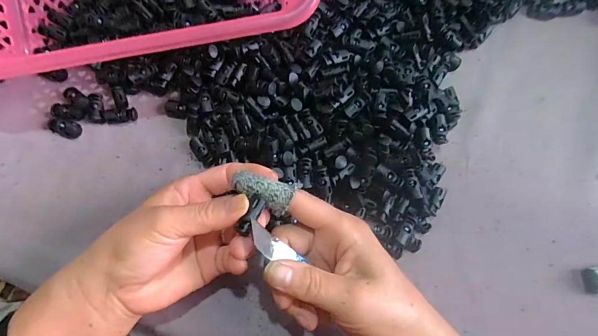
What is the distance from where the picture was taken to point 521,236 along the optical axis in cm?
33.1

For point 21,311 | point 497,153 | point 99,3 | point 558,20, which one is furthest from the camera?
point 558,20

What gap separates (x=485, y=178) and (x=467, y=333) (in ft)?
0.456

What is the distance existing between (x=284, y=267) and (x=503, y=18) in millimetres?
351

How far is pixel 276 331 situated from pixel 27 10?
0.373 meters

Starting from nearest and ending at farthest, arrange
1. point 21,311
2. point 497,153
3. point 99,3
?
1. point 21,311
2. point 99,3
3. point 497,153

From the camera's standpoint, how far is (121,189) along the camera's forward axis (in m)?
0.308

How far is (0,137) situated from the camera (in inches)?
12.00

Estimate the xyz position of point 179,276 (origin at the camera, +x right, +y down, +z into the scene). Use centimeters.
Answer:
(-8.3, 7.5, 23.9)

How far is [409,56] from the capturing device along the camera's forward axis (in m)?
0.338

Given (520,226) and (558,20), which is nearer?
(520,226)

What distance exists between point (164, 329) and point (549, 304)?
0.337 metres

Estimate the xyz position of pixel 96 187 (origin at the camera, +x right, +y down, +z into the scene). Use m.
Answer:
(-0.183, 0.018, 0.306)

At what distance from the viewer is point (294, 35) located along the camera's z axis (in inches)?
13.61

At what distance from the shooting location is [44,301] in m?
0.214

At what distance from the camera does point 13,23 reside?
30.9 centimetres

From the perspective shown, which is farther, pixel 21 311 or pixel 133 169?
pixel 133 169

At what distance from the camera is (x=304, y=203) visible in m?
0.233

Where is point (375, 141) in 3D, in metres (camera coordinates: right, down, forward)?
(0.067, -0.023, 0.311)

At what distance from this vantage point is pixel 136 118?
322mm

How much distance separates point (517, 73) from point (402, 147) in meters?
0.159

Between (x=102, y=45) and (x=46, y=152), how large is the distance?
0.123m

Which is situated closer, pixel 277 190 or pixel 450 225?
pixel 277 190
